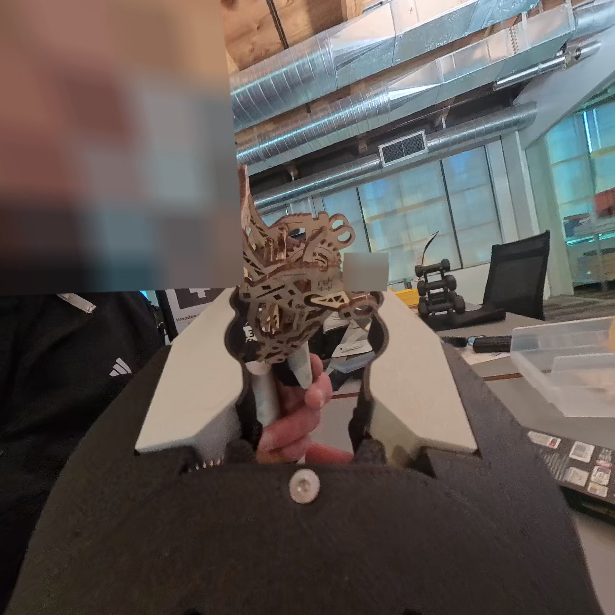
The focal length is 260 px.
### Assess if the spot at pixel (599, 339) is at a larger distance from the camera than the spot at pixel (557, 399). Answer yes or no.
Yes

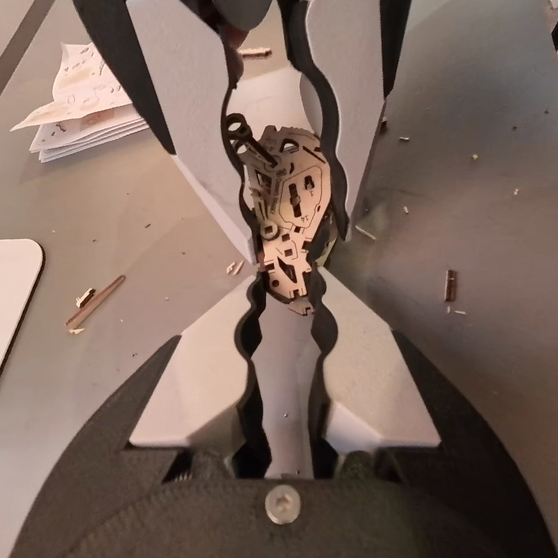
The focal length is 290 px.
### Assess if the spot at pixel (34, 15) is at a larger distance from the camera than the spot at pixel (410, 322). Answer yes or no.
Yes

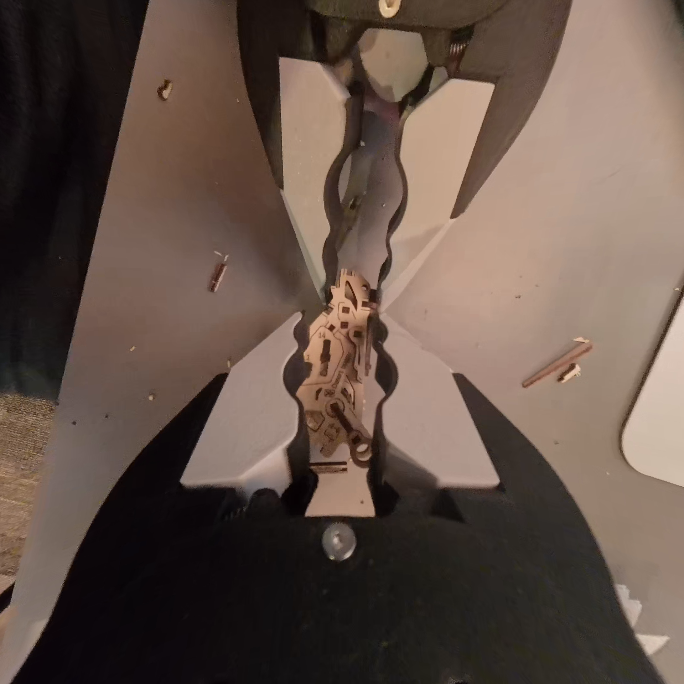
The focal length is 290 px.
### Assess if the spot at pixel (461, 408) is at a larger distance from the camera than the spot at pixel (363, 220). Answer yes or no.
No

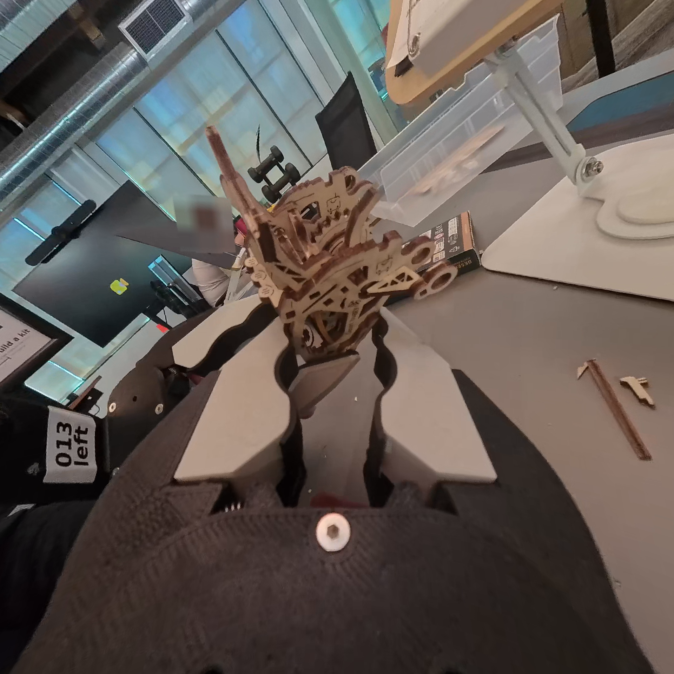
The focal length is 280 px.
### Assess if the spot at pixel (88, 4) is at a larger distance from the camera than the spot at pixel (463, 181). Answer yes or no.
Yes

